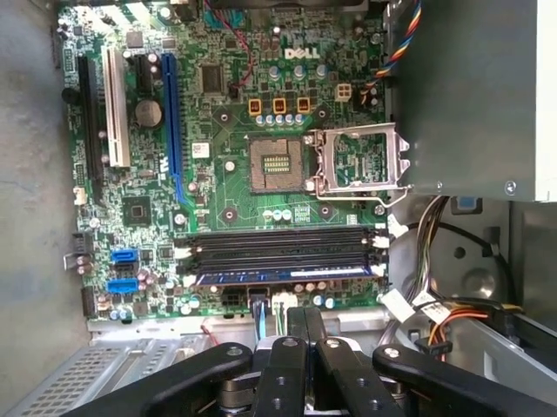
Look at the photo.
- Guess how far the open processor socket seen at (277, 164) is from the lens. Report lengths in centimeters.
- 26.7 centimeters.
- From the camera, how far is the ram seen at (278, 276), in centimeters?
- 25.4 centimeters.
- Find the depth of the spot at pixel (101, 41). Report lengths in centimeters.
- 25.7 centimeters.
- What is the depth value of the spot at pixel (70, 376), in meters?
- 0.232 meters.
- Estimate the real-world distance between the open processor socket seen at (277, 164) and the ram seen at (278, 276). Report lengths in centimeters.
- 8.6 centimeters.
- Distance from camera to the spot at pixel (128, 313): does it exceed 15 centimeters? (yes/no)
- Yes.
